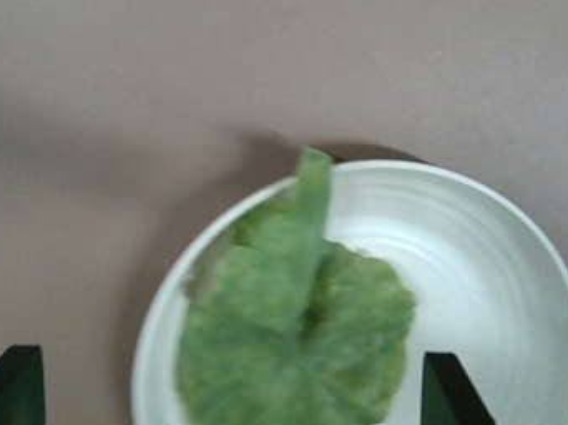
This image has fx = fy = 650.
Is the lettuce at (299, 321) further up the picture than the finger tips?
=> yes
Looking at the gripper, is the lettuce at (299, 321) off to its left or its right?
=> right
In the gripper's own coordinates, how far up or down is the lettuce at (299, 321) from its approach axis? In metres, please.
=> 0.026 down
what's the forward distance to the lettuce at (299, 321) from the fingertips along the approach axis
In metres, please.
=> 0.111
